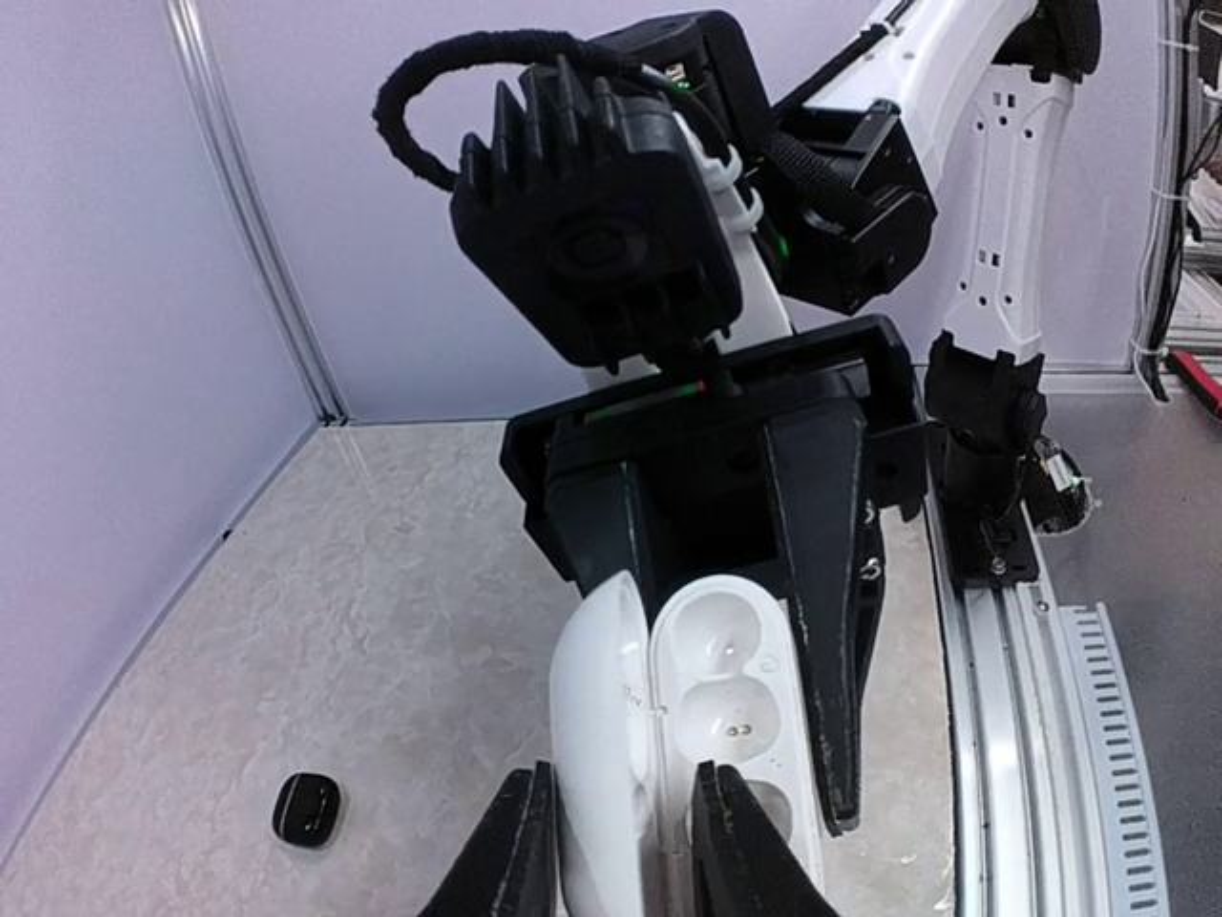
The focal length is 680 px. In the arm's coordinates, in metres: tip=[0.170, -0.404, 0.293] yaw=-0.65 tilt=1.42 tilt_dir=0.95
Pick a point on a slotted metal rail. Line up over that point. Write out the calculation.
Slotted metal rail: at (1041, 726)
Spot straight below the gripper: (621, 793)
Gap right in the image ~ 0.213 m
Gap up in the image ~ 0.131 m
Image right, in the arm's axes = (cos(yaw), sin(yaw)) = (cos(-0.65), sin(-0.65)) = (0.796, -0.605)
Image up, in the arm's axes = (-sin(yaw), cos(yaw)) = (0.605, 0.796)
Move = gap right * image right + gap up * image up = 0.213 * (0.796, -0.605) + 0.131 * (0.605, 0.796) = (0.249, -0.025) m
Goal = tip + move = (0.170, -0.404) + (0.249, -0.025) = (0.419, -0.429) m
Length of the move = sqrt(0.249**2 + (-0.025)**2) = 0.250 m
Lined up before the move (within 0.02 m)? 0.250 >= 0.02, so no
